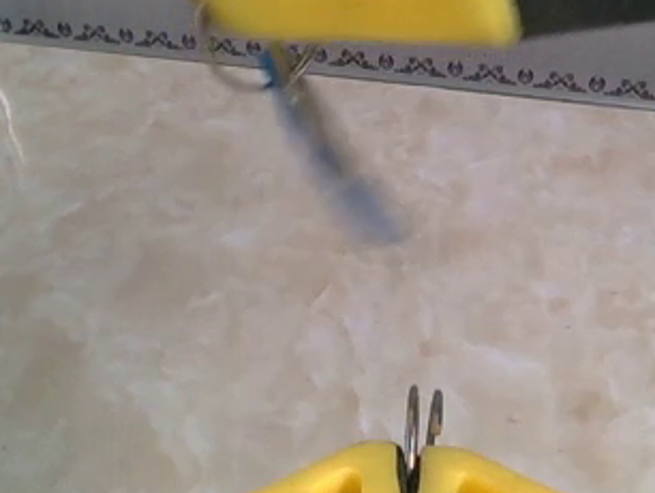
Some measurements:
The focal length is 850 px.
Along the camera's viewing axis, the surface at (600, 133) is 22 inches out.
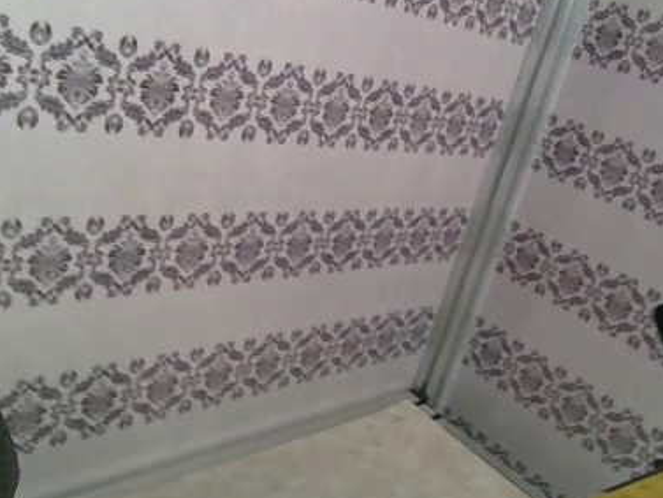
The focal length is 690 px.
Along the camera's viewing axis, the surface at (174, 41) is 19 inches out.
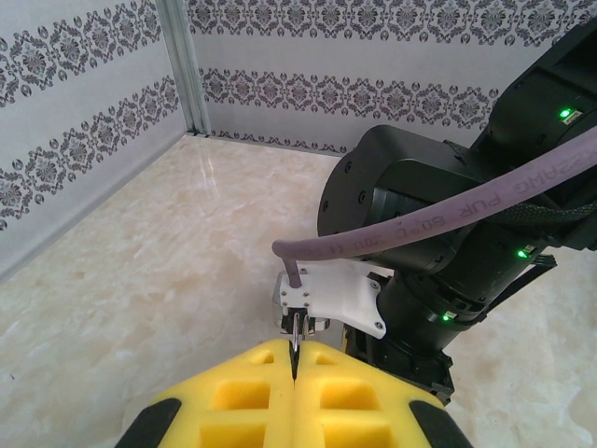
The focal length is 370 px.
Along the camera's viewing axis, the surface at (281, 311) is 10 inches out.
